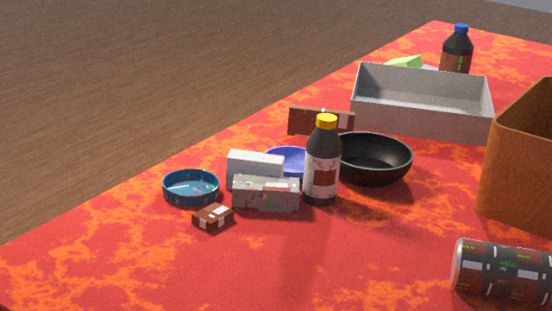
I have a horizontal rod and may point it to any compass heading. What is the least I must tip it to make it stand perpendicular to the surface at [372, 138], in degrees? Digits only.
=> 8
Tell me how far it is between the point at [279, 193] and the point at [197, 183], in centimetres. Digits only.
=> 15
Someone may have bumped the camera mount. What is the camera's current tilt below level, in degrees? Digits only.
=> 26
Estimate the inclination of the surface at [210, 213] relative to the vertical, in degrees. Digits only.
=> 90
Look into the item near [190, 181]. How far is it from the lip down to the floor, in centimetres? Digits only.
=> 2
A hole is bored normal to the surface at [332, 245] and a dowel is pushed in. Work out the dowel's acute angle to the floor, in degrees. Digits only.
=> 90
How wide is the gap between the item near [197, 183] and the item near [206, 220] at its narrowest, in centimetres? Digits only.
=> 2
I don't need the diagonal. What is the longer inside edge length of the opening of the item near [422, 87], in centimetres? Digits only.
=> 26
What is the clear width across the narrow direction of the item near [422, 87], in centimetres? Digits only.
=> 23
